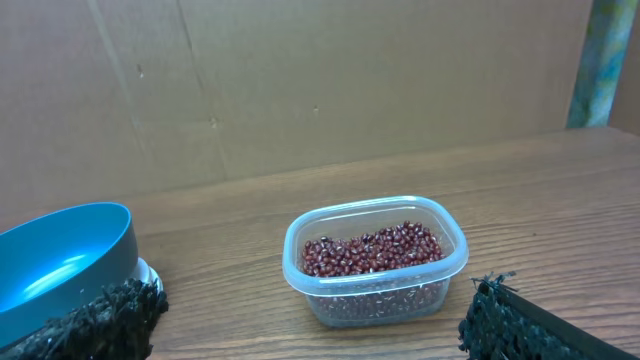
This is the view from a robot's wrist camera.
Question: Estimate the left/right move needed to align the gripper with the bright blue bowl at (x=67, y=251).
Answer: 29.3 centimetres to the left

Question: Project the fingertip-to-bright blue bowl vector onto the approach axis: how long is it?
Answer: 23.2 centimetres

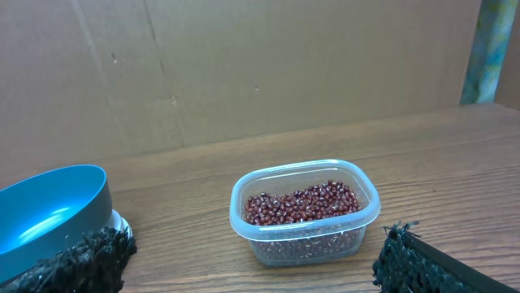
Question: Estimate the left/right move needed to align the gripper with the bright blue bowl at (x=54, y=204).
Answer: 29.3 centimetres to the left

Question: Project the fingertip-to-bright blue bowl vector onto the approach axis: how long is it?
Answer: 23.2 centimetres

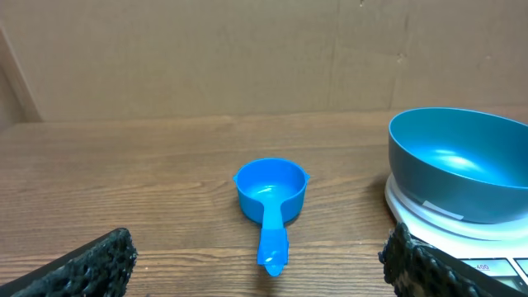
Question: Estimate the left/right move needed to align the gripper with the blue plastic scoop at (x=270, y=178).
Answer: 0.7 centimetres to the right

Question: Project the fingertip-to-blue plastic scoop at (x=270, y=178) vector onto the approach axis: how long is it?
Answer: 24.6 centimetres

